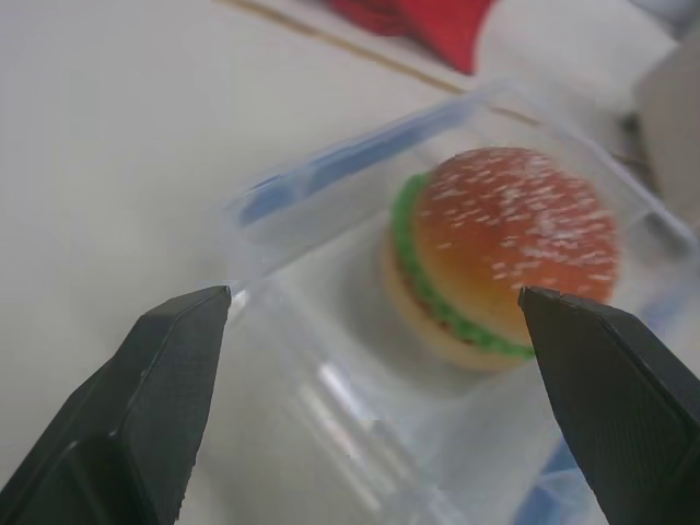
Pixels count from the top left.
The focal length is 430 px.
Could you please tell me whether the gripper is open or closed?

It is open.

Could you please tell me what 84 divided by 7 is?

It is 12.

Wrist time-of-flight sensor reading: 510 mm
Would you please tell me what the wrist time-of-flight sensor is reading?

The wrist time-of-flight sensor is reading 510 mm.

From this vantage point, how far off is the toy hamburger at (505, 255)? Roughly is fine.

about 6 inches

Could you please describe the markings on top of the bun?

The top of the bun is dotted with pale, seed-like flecks.

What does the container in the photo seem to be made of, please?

Clear plastic.

